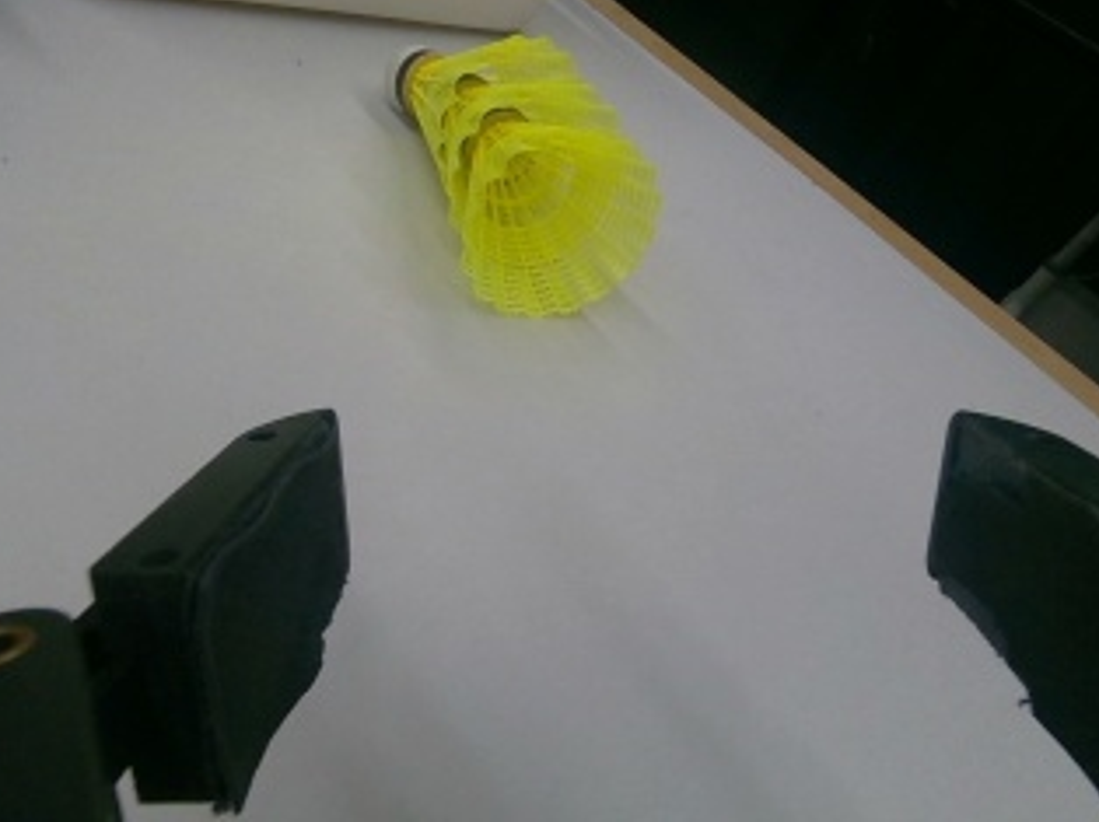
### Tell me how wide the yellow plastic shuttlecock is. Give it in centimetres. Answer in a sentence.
A grasp on the yellow plastic shuttlecock requires a jaw opening of about 5.7cm.

